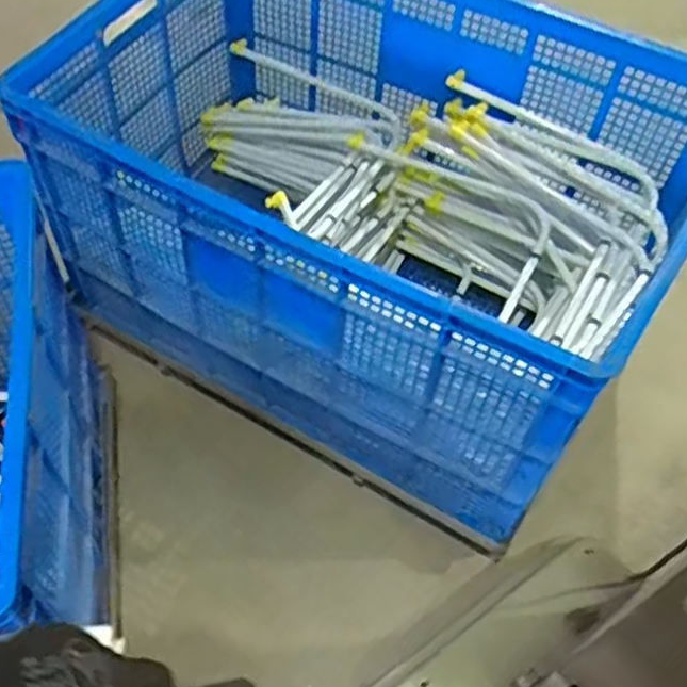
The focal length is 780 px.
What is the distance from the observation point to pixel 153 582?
56.32 inches

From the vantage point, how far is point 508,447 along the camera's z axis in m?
1.212

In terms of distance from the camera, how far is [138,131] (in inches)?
63.96

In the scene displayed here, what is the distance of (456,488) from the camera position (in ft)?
4.567

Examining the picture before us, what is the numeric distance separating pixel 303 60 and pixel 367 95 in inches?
6.39

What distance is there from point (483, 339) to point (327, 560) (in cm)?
67.3

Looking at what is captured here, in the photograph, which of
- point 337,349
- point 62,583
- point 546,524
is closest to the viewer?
point 62,583

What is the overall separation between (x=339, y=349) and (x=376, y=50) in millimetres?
725

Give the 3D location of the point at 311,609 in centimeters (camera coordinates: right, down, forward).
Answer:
(-6.0, 51.2, 145.5)

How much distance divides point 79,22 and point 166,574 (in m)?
0.989

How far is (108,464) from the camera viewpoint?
1.460 m

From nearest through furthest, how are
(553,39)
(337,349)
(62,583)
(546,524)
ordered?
1. (62,583)
2. (337,349)
3. (553,39)
4. (546,524)

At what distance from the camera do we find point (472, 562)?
1.481 meters

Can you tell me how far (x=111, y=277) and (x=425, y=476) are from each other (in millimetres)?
714

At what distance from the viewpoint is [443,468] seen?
4.448 feet

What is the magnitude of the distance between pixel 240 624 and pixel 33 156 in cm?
92.0

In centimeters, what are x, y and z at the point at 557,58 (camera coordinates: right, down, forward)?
(37.2, -49.6, 144.3)

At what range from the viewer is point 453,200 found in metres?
1.597

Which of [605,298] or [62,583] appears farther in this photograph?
[605,298]

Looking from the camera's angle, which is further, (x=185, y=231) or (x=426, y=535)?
(x=426, y=535)

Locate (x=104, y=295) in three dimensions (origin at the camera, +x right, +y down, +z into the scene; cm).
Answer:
(-48.9, -9.8, 156.7)

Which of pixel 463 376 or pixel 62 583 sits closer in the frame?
pixel 62 583

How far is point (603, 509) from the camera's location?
153.7 centimetres
